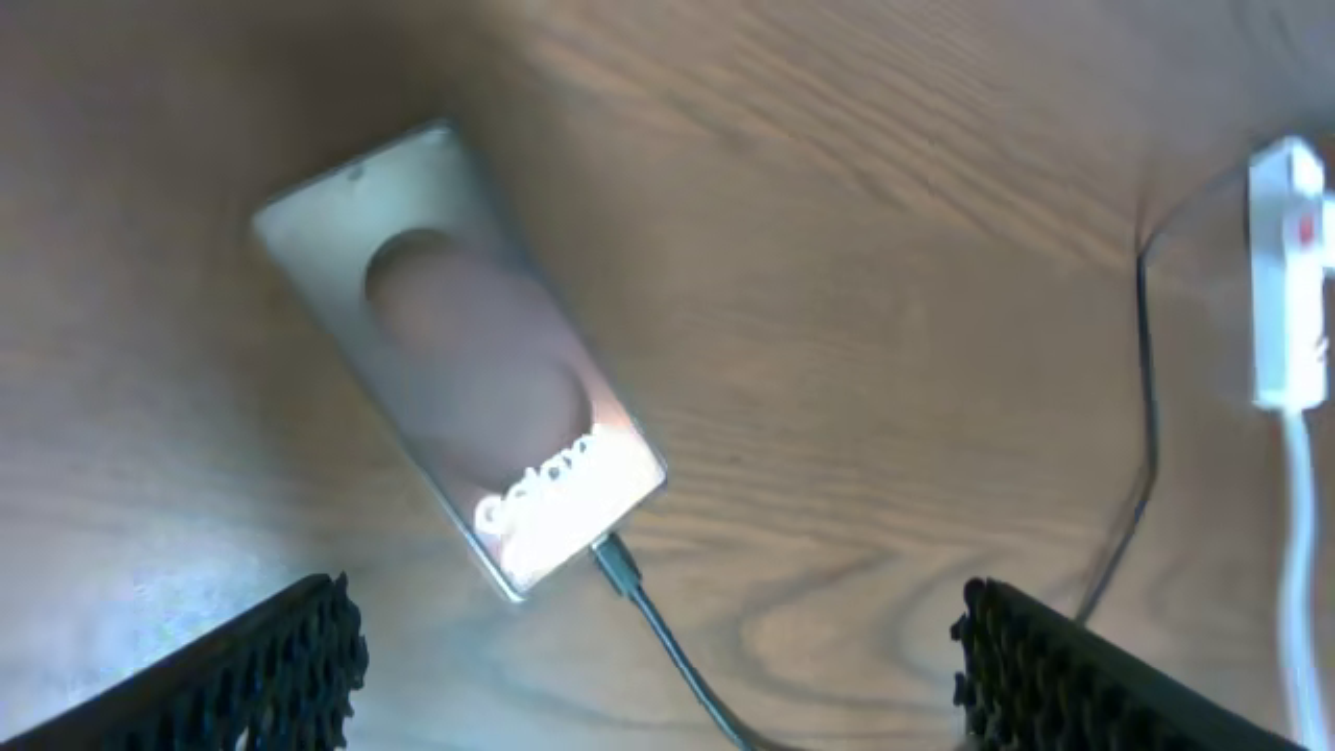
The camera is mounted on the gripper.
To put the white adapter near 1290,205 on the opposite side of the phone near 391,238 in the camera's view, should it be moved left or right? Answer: left
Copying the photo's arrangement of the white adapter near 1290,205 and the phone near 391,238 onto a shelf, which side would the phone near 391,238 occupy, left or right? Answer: left
